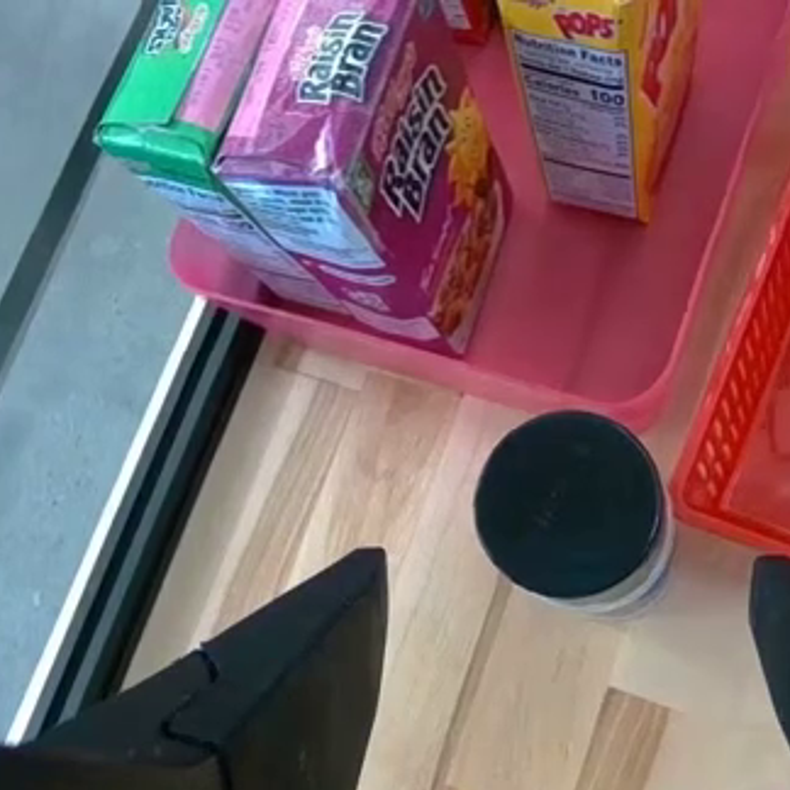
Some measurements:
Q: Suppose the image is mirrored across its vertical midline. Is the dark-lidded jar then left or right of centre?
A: left
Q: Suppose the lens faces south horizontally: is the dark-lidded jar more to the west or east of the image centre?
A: west
